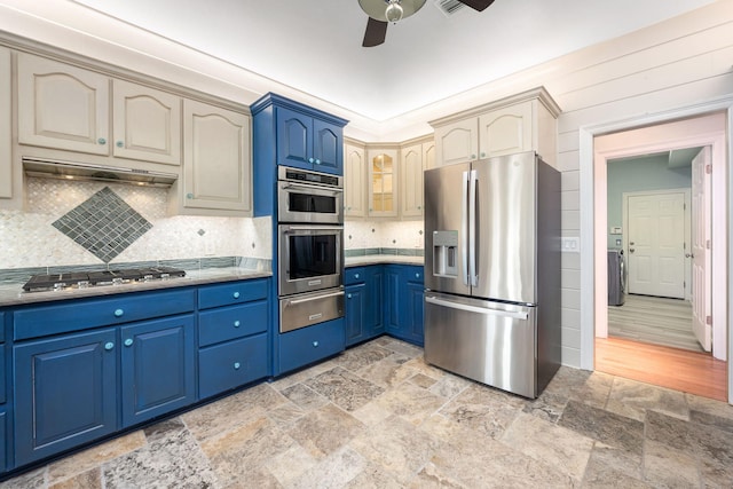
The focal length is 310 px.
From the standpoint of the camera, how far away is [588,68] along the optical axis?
2758 millimetres

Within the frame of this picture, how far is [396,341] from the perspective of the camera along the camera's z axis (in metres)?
3.63

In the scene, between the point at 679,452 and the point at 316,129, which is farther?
the point at 316,129

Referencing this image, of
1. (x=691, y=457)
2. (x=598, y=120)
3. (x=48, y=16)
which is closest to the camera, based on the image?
(x=691, y=457)

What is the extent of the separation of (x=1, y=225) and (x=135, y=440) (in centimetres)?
164

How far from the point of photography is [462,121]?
2.85 meters

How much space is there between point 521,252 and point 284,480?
6.90 feet

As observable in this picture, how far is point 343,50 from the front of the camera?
2793 millimetres

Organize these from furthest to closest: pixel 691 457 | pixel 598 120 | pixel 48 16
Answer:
pixel 598 120 > pixel 48 16 > pixel 691 457

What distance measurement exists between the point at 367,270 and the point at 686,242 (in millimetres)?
6098

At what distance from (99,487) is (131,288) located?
1.02 meters

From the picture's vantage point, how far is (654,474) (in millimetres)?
1592

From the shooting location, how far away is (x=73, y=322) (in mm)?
1748

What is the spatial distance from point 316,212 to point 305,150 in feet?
1.87

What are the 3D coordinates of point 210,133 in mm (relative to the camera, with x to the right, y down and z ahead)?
(-1298, -922, 2562)

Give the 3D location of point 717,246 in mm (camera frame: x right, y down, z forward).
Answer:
(3374, 22, 2967)

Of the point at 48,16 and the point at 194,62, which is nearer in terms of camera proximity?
the point at 48,16

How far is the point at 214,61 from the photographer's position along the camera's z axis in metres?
2.85

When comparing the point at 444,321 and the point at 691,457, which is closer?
the point at 691,457

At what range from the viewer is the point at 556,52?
282 centimetres

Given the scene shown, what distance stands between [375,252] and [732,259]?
3.37m

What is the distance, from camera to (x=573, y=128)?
9.28 ft

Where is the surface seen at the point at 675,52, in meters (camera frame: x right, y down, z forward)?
(2.38, -1.48, 2.38)
